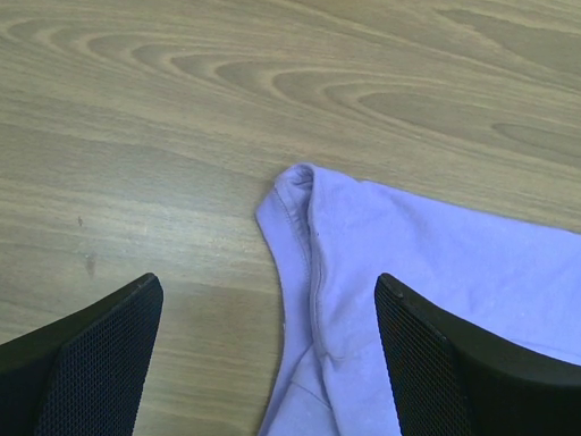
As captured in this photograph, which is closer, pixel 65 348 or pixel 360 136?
pixel 65 348

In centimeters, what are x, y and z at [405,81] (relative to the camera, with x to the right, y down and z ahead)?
(7.6, -9.1, 29.8)

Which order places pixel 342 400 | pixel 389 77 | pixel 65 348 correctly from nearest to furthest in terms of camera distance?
pixel 65 348, pixel 342 400, pixel 389 77

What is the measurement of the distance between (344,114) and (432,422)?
0.222 meters

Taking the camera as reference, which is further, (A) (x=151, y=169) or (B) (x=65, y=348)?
(A) (x=151, y=169)

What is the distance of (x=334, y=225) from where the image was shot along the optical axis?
26.2 cm

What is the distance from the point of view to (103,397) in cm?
10.3

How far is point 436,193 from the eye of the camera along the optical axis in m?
0.290

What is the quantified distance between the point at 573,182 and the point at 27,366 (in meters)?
0.340

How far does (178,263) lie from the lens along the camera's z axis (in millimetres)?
257

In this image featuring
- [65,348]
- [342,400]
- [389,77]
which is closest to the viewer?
[65,348]

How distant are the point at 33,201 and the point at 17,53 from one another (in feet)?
0.291

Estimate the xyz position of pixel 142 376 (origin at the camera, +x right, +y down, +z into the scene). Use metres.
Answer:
(-0.045, 0.048, 0.131)

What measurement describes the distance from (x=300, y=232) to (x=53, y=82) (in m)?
0.170

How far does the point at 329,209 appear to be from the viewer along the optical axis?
26.3 centimetres

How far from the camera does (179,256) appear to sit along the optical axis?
258 mm

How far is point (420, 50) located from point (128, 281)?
23.9cm

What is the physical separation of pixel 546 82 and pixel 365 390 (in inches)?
9.72

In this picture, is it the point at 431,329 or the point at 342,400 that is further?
the point at 342,400

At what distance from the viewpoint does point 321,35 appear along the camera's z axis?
29.2cm

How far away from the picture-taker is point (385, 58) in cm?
29.7

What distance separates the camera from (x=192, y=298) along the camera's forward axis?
25.6 centimetres

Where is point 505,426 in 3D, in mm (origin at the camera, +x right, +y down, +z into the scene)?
(31, 30, 64)
